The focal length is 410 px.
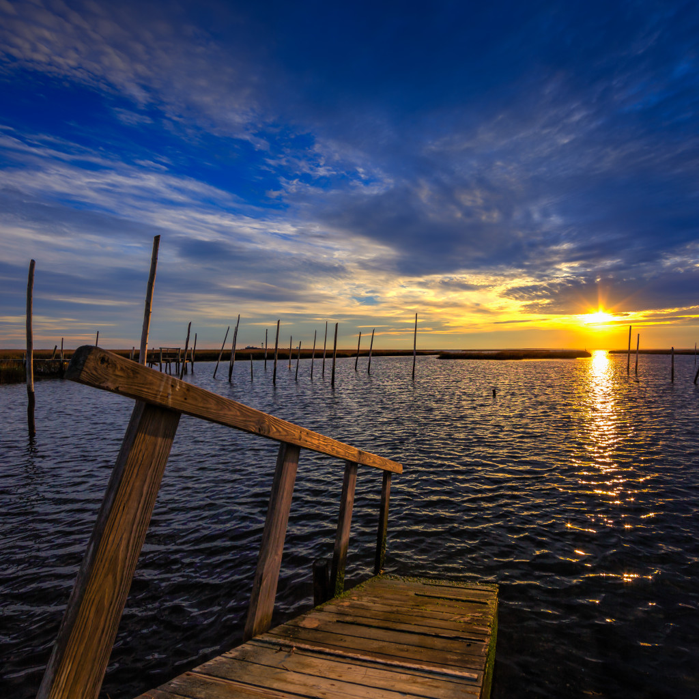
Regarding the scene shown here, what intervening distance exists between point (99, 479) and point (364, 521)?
21.7 ft

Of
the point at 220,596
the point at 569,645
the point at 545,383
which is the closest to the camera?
the point at 569,645

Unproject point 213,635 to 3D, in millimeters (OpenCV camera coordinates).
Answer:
(-1548, 3255, 4711)

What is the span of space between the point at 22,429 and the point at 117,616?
18.0 meters

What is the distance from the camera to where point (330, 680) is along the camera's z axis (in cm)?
247

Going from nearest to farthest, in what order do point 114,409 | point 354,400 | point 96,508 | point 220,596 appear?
point 220,596
point 96,508
point 114,409
point 354,400

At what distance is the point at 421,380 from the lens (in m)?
41.3

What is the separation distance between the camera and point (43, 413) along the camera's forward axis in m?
19.4

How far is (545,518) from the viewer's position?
799cm

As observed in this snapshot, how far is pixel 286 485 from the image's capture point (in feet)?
9.60

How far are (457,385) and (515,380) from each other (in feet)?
29.0

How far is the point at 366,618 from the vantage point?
3613 millimetres

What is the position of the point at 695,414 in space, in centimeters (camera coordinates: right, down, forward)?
(1664, 310, 1991)

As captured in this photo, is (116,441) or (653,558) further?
(116,441)

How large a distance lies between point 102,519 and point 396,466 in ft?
14.1

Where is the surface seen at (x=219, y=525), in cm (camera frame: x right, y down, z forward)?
(-237, 321, 755)

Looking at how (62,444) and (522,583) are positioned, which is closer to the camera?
(522,583)

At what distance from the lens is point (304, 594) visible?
5.52 metres

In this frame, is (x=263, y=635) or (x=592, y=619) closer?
(x=263, y=635)

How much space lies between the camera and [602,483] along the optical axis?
10.1 metres

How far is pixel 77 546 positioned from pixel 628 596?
818 cm

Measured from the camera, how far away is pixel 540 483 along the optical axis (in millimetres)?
10078

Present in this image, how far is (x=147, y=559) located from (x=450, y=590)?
461 centimetres
